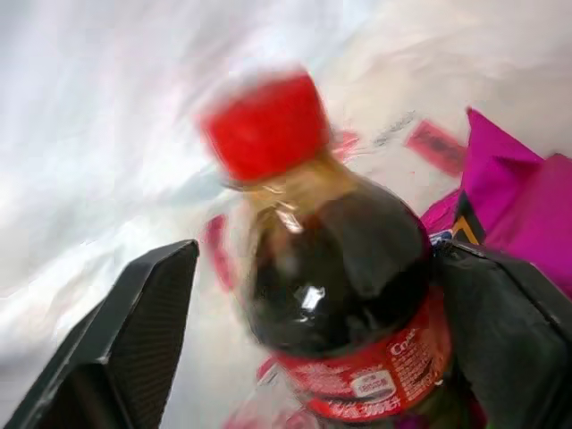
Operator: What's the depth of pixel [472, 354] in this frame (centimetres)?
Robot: 7.9 centimetres
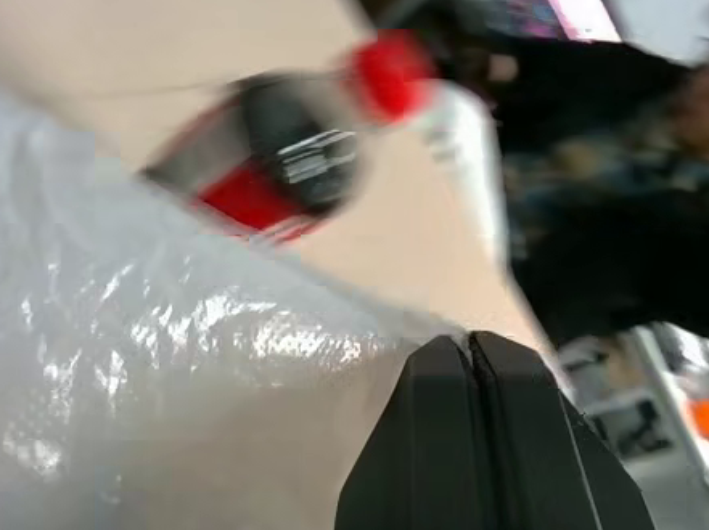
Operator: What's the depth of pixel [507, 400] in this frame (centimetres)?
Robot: 7.0 centimetres
